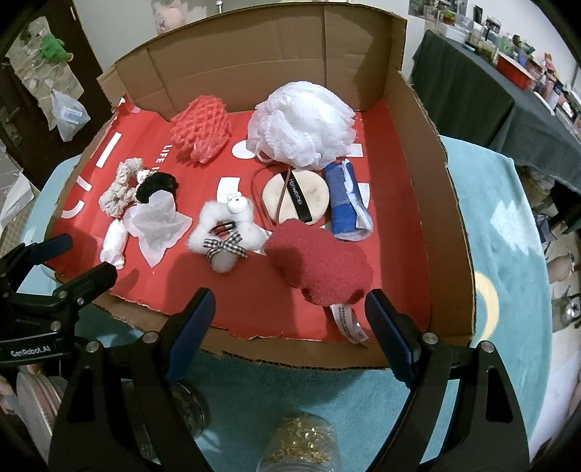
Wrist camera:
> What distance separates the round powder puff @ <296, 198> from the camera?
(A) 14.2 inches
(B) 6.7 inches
B
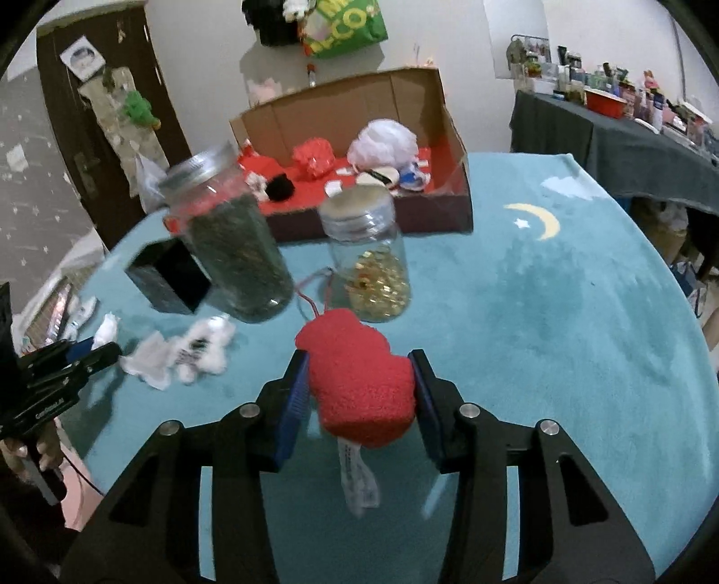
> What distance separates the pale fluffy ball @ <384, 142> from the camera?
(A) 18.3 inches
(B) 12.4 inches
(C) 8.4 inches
B
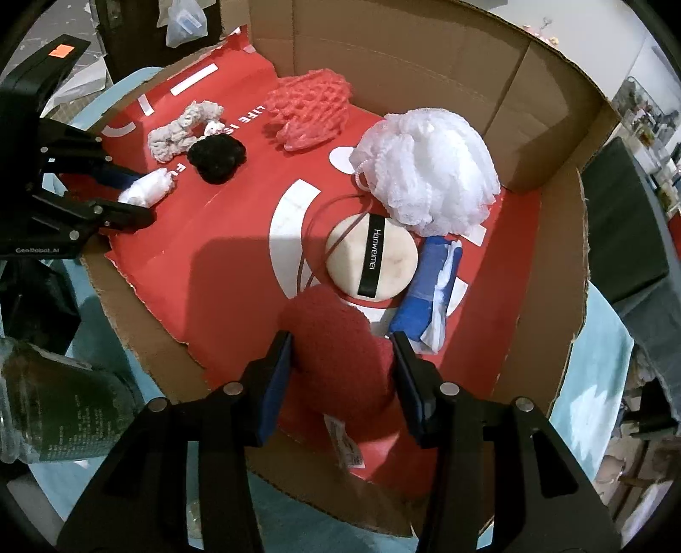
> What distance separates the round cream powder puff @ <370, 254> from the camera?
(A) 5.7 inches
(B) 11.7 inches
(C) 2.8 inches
A
